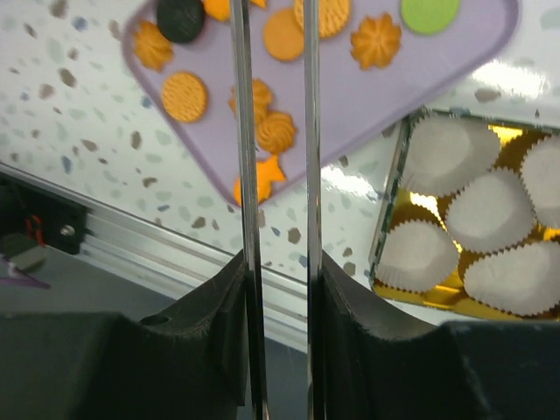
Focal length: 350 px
Say which is more distant from the camera: pixel (441, 385) or pixel (160, 206).
=> pixel (160, 206)
ok so pixel (104, 199) and pixel (532, 58), which one is further away from the camera in this shot
=> pixel (104, 199)
What's the spatial distance between pixel (87, 147) and pixel (160, 206)? Roughly is fine.
=> 106 millimeters
What is the distance between the camera and pixel (87, 147)? Roughly is fine.
=> 391 millimeters
At what distance from the camera does pixel (297, 80) appear? Roughly is fine.
=> 319 millimeters
Looking at this photo, what's the depth of pixel (271, 290)? Roughly is fine.
=> 403 millimeters
